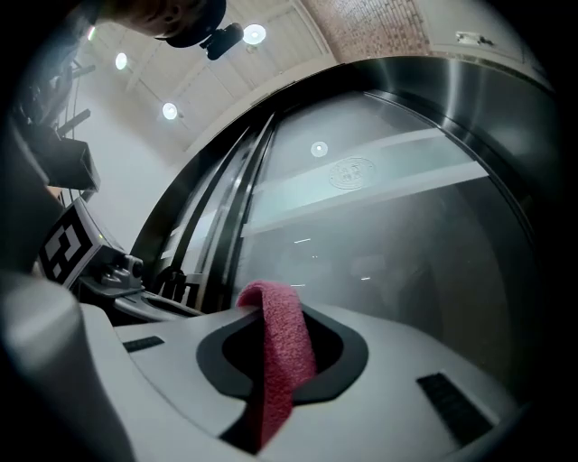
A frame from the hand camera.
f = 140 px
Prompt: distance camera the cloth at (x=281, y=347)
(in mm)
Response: 57 mm

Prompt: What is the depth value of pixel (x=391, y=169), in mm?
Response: 254 mm

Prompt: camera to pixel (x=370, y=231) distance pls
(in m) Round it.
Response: 0.22 m

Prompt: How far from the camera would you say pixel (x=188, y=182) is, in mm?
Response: 1165 mm

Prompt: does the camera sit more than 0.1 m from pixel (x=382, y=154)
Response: Yes

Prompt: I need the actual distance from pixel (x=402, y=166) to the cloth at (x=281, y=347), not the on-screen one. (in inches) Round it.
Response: 15 in

